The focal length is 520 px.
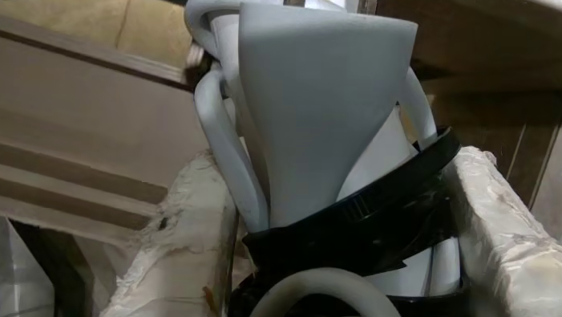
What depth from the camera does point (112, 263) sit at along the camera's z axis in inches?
40.71

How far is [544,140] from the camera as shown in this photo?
509 millimetres

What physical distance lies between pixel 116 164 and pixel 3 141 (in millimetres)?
167

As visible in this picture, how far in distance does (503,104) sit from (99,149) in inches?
22.39

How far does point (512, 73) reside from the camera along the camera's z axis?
1.686 ft

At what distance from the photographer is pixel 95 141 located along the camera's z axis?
0.778 meters

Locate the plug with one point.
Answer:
(319, 92)

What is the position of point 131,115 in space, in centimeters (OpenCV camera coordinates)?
(-22.4, -6.4, 77.5)

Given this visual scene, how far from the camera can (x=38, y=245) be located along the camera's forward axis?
85.1cm

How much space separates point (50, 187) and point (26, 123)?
0.483 ft

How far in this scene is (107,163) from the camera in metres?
0.783

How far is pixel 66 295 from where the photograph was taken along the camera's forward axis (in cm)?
88.1

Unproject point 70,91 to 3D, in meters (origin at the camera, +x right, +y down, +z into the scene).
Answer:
(-0.309, -0.098, 0.766)

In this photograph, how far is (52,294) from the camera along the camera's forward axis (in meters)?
0.849
